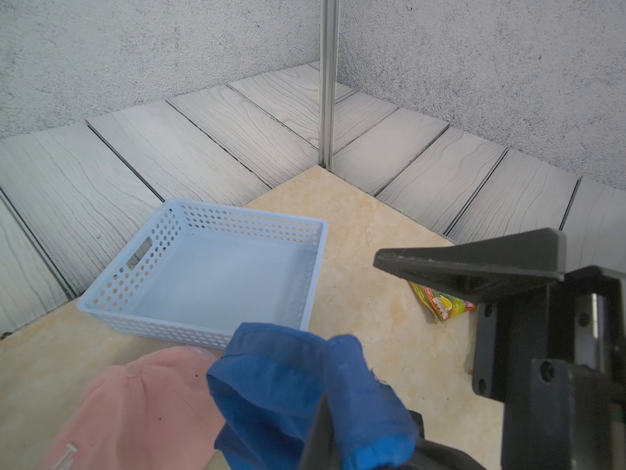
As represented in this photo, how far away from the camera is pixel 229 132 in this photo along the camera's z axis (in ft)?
1.95

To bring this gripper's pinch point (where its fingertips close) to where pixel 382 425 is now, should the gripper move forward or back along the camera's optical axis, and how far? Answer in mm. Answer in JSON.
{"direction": "back", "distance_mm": 27}

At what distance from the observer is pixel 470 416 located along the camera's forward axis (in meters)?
0.36

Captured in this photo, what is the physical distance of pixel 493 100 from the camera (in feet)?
1.58

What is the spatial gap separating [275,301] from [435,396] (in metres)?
0.30

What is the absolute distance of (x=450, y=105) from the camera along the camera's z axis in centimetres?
53.8

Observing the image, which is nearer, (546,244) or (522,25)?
(546,244)

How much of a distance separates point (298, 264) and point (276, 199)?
8.23 inches

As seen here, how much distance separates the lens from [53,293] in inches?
18.70

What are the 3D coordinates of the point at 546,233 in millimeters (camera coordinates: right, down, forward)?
(96, -1, 100)

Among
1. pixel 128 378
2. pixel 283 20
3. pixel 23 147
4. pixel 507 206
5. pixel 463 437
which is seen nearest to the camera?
pixel 128 378

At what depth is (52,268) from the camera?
46.5 centimetres

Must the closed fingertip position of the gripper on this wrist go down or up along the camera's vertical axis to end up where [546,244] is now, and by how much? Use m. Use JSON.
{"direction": "up", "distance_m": 0.052}

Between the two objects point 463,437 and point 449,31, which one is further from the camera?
point 449,31

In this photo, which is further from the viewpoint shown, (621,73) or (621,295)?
(621,73)

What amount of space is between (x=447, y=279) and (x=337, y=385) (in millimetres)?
92

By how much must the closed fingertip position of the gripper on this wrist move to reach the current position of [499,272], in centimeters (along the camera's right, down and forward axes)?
(7.0, -4.1, 1.2)

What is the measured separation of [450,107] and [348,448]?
63.0 centimetres

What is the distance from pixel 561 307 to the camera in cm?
10.5

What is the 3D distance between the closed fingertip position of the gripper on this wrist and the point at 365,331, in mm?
380

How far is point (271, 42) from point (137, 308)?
0.55 metres

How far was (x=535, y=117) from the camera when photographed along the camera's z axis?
1.471 feet

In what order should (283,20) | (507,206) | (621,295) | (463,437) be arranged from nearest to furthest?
1. (621,295)
2. (463,437)
3. (507,206)
4. (283,20)

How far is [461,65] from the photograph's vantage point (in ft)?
1.62

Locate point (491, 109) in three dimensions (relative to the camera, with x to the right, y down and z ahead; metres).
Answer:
(0.344, -0.225, 0.489)

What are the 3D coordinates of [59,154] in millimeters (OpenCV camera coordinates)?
(-373, -109, 429)

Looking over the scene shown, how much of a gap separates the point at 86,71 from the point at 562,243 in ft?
1.89
